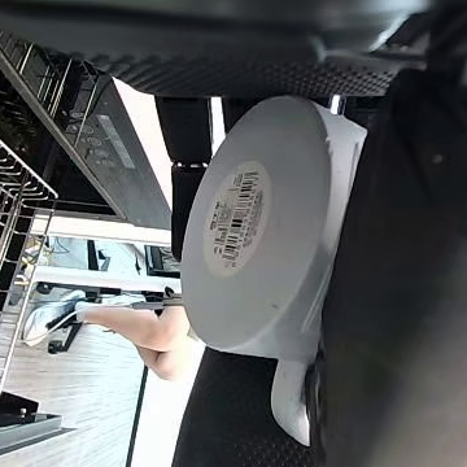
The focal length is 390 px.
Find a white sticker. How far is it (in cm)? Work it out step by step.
Position in the image: (236, 218)
Endpoints: (218, 275), (255, 163)
Size in the image = √((255 - 218)² + (275 - 163)²) = 118 px
Physical size ≈ 2.8 cm
Depth = focal length · physical size / size in the image = 390 · 2.8 / 118 = 9.3 cm
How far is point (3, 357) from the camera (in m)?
0.63
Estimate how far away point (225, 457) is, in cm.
9.1
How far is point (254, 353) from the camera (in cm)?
7.7
